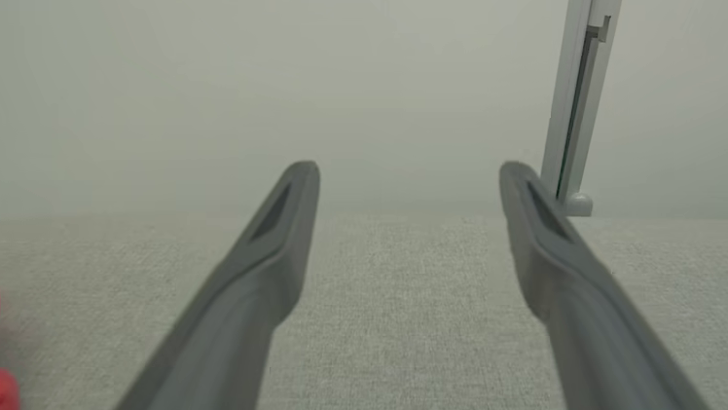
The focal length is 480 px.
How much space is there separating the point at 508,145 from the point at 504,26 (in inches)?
6.67

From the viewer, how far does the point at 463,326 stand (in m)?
0.28

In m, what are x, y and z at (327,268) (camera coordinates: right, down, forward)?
(-0.024, 0.043, 0.344)

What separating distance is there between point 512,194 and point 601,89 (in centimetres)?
61.7

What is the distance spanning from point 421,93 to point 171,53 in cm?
33.2

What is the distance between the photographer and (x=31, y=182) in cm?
74.9

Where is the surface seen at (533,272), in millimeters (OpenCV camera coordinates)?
(29, 11, 80)

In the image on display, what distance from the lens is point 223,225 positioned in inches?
16.21

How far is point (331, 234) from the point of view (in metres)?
0.39

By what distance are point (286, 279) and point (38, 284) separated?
0.32m

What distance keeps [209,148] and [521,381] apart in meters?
0.57

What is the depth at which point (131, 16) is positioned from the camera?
61.4cm

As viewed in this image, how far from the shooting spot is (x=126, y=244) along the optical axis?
15.10 inches

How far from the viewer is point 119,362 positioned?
0.902 feet

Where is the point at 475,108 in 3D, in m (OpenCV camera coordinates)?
(0.155, -0.132, 0.637)

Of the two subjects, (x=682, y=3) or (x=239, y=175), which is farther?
(x=239, y=175)

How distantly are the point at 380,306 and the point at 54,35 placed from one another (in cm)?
59.7

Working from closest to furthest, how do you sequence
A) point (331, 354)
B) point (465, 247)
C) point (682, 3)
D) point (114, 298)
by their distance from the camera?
point (331, 354) → point (114, 298) → point (465, 247) → point (682, 3)

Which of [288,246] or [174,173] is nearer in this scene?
[288,246]

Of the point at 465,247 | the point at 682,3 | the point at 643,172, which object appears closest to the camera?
the point at 465,247

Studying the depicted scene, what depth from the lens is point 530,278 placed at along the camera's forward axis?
3.20 inches

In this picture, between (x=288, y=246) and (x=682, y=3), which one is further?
(x=682, y=3)

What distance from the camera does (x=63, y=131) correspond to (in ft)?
2.31
